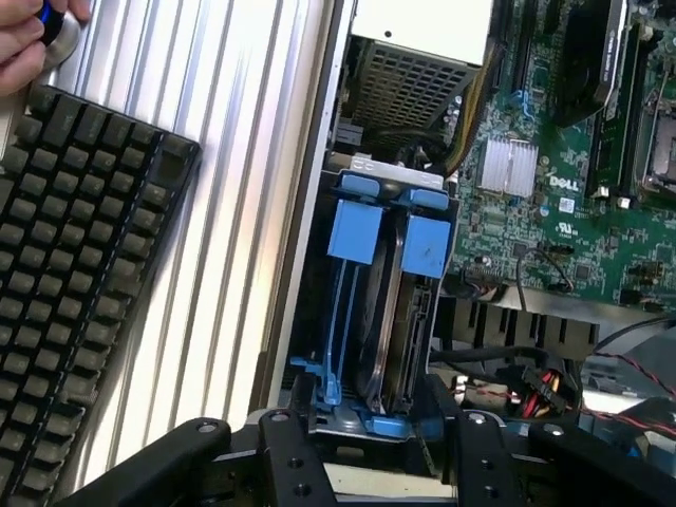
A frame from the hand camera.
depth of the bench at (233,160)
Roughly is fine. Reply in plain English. The camera is separated from the bench at (233,160) by 34 cm.
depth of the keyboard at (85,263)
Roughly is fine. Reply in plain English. The camera is separated from the keyboard at (85,263) by 29 cm.
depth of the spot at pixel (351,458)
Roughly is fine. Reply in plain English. The camera is separated from the spot at pixel (351,458) by 18 cm.
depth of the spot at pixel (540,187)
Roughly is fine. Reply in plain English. The camera is separated from the spot at pixel (540,187) by 35 cm.
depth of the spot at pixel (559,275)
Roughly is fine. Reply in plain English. The camera is separated from the spot at pixel (559,275) by 35 cm.
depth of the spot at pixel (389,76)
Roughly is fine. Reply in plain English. The camera is separated from the spot at pixel (389,76) by 21 cm.
